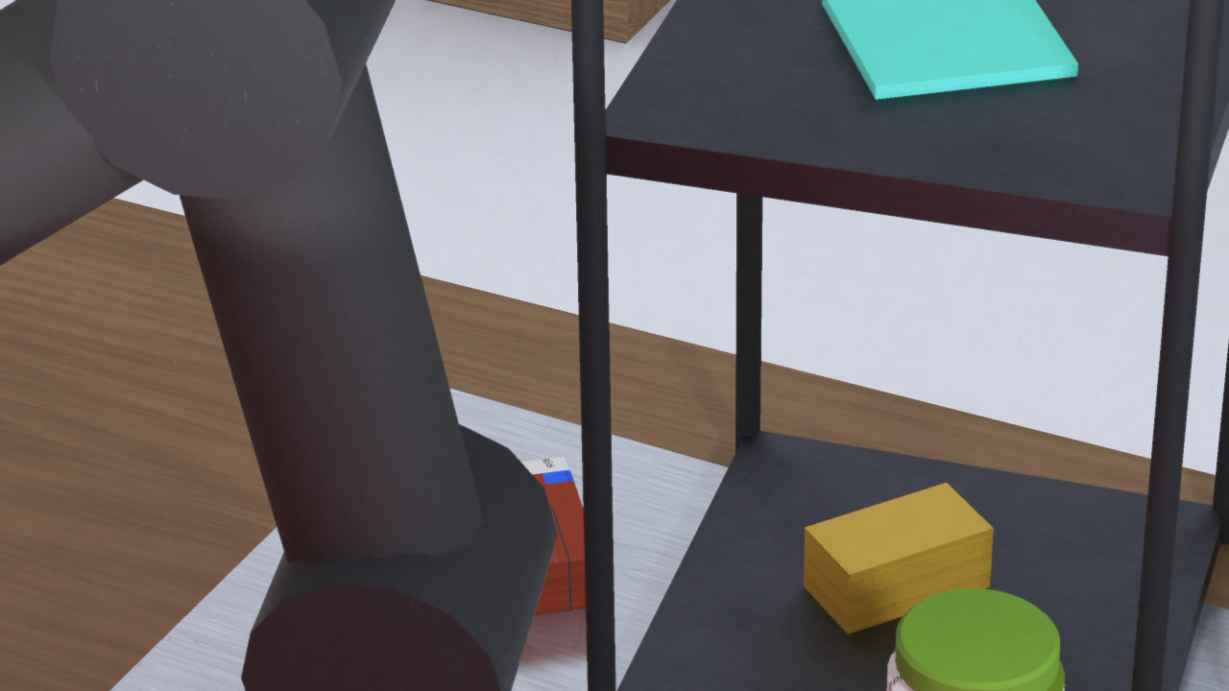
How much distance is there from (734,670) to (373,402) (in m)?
0.347

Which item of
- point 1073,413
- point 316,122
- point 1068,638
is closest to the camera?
point 316,122

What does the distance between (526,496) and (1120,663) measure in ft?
1.100

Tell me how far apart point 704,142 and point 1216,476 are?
1.348 ft

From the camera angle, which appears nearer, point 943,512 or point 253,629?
point 253,629

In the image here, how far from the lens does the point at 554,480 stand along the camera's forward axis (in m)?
1.693

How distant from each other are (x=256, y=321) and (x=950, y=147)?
11.50 inches

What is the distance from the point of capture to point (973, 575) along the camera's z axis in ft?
5.338

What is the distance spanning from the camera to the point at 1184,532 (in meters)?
1.671

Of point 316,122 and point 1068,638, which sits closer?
point 316,122

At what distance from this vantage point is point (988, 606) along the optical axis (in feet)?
4.648

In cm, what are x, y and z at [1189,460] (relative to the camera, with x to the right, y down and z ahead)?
(47.8, 9.5, 289.2)

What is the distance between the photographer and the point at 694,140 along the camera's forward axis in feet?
4.555

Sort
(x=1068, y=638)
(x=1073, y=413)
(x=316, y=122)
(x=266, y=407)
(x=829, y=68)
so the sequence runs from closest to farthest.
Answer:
1. (x=316, y=122)
2. (x=266, y=407)
3. (x=829, y=68)
4. (x=1068, y=638)
5. (x=1073, y=413)

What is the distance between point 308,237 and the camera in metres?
1.258

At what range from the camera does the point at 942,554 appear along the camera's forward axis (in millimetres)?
1610

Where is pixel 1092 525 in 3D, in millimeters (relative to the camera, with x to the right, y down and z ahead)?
(230, 87, 1677)

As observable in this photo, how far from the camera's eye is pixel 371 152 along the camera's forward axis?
4.149 feet

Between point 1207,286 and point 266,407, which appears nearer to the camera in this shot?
point 266,407

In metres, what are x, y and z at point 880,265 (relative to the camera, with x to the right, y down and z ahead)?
(0.242, -0.073, 3.157)

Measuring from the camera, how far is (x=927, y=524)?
1.621m

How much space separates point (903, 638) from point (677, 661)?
0.214m

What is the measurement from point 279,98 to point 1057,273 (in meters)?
2.006
